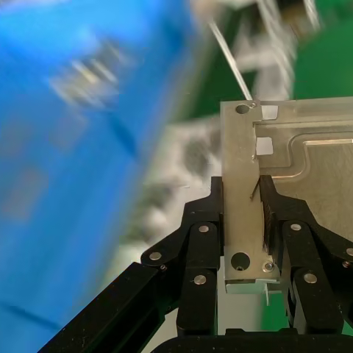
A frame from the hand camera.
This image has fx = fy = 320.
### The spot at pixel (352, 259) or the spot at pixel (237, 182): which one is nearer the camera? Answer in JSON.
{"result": "spot at pixel (352, 259)"}

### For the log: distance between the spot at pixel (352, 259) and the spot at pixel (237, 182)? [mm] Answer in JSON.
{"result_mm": 75}

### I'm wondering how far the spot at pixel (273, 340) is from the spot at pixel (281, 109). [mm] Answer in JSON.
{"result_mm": 162}

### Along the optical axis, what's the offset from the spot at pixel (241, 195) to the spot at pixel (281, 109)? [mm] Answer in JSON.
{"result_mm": 41}

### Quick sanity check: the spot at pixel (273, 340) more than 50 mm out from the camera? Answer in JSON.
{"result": true}

